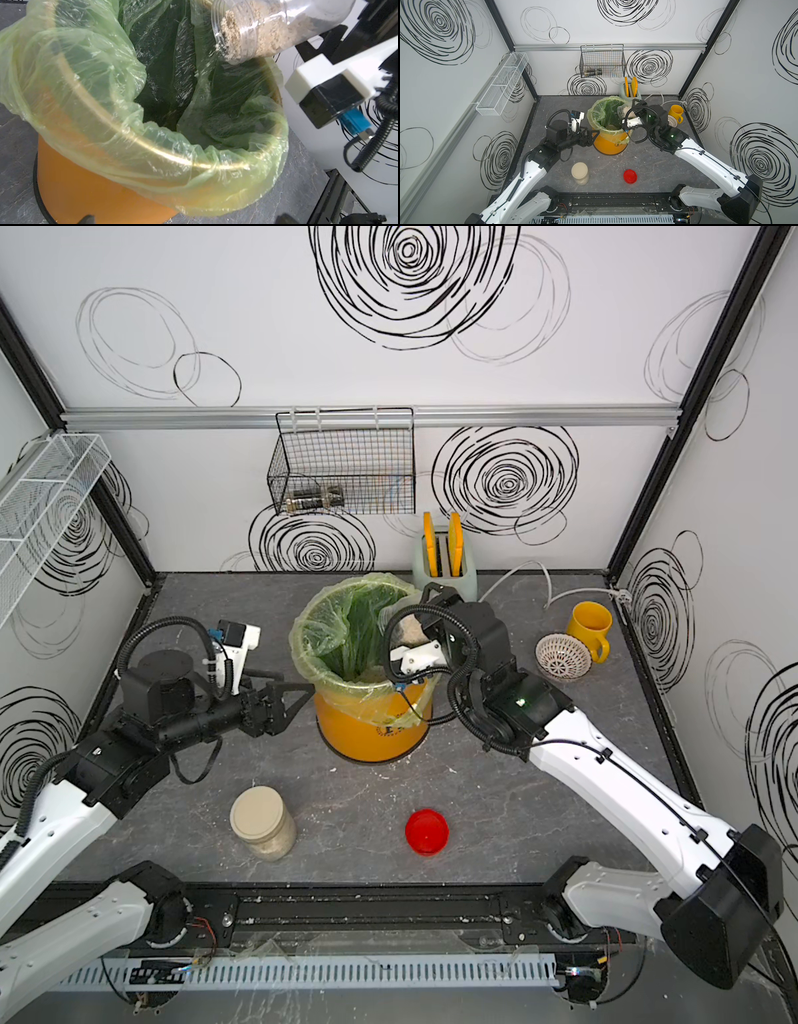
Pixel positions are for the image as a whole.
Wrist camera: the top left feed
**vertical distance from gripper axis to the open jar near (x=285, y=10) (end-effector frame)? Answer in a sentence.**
Shift 6.6cm up to line up.

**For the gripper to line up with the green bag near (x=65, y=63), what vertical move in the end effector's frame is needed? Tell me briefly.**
Approximately 5.1cm up.

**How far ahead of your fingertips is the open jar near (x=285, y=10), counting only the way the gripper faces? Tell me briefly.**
15.2cm.

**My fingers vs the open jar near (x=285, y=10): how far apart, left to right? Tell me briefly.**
About 9.3cm to the right, I think.

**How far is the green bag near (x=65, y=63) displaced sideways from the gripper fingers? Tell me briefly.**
Best guess: 6.5cm to the left.

